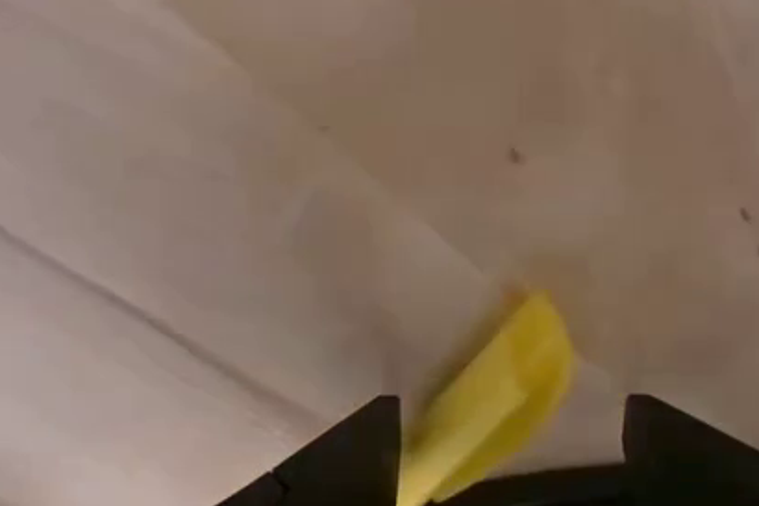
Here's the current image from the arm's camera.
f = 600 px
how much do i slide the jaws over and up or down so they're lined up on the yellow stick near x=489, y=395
Translate 6 millimetres left and 5 millimetres up.
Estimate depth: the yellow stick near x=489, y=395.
Its depth is about 106 millimetres.
